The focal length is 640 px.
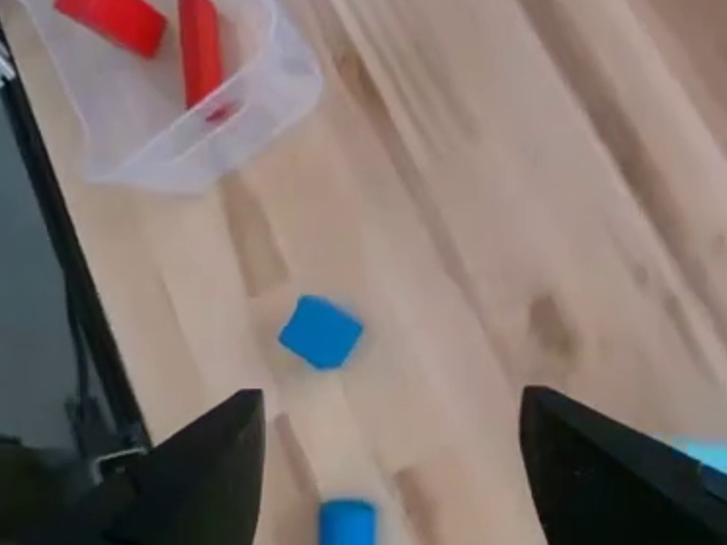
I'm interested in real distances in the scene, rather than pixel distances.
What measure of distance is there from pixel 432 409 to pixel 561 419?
259 mm

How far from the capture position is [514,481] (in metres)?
0.325

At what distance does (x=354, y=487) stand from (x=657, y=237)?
0.678 feet

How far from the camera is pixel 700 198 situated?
313 mm

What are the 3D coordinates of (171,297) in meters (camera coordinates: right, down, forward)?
(-0.125, 0.017, 0.406)

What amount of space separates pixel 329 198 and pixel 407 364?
0.108 metres

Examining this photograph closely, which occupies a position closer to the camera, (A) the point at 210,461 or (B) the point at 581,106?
(A) the point at 210,461

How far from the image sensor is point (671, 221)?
316 millimetres

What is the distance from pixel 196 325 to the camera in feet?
1.306

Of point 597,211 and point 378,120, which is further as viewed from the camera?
point 378,120

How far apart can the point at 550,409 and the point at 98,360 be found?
38.7 centimetres

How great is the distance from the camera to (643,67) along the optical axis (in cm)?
32.8

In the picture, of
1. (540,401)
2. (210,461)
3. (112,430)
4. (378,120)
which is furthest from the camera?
(112,430)

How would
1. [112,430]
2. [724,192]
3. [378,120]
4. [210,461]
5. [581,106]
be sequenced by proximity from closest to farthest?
1. [210,461]
2. [724,192]
3. [581,106]
4. [378,120]
5. [112,430]

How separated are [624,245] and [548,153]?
0.202 ft

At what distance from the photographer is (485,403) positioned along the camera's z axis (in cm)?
33.5

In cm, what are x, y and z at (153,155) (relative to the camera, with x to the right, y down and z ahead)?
(-11.2, -6.2, 33.7)

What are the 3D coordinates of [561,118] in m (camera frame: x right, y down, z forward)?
(0.103, -0.080, 0.339)

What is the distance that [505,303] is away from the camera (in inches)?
13.29

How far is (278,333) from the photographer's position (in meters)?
0.378

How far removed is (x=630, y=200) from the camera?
1.061 ft

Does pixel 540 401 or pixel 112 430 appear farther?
pixel 112 430

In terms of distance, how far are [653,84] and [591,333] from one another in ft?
0.420
